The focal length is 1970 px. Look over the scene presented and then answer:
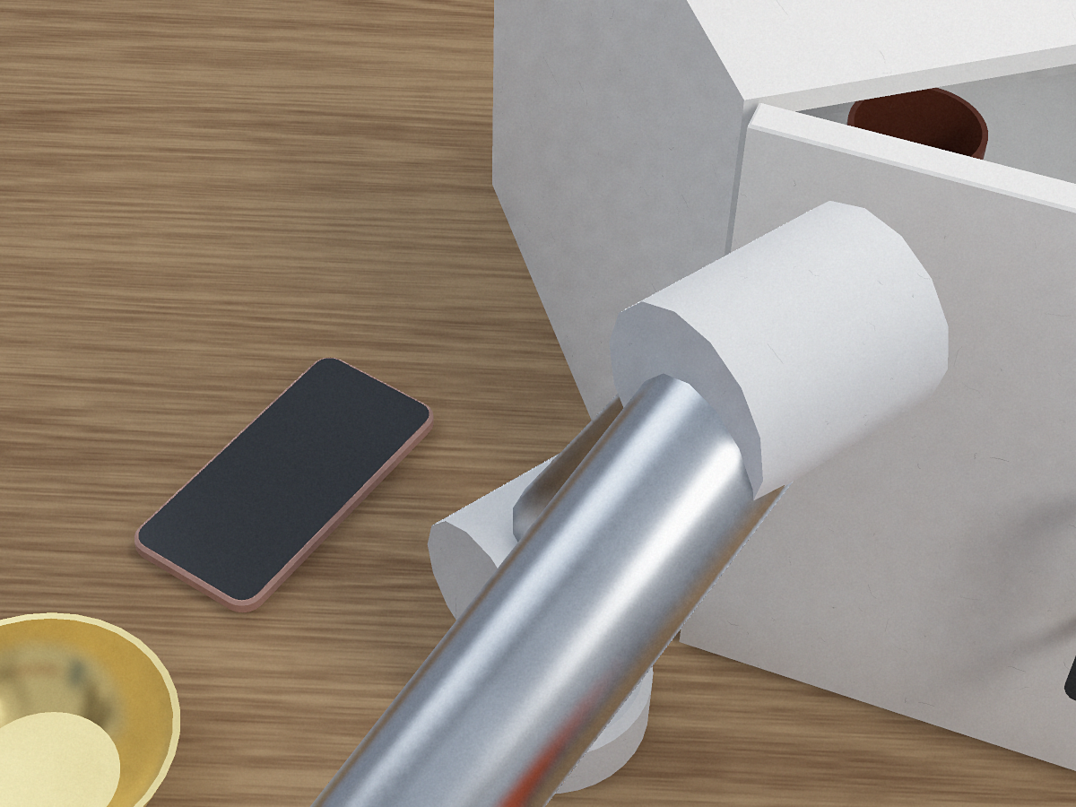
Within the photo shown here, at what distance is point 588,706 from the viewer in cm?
53.9

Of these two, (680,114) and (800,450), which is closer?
(800,450)

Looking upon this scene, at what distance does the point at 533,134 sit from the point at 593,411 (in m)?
0.139

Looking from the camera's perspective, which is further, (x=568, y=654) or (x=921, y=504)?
(x=921, y=504)

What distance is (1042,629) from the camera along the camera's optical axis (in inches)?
30.62

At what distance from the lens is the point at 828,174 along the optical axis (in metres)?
0.660

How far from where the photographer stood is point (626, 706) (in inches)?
31.87

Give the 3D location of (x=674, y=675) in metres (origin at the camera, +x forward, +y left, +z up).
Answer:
(0.863, -0.060, -0.119)

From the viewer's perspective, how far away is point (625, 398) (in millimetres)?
588

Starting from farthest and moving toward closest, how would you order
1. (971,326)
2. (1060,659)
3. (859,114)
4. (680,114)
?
(859,114) > (1060,659) > (680,114) > (971,326)

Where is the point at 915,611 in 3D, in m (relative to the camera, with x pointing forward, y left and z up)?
(0.798, -0.153, -0.084)

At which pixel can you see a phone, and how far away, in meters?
[283,484], 0.921 meters

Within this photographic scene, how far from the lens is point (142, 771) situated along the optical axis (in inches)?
31.80

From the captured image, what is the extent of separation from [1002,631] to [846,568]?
0.066m

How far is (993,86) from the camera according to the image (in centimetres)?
113.8

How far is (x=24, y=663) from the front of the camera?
2.741 ft

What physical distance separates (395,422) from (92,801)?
23.8 centimetres

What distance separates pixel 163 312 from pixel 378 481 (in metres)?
0.163
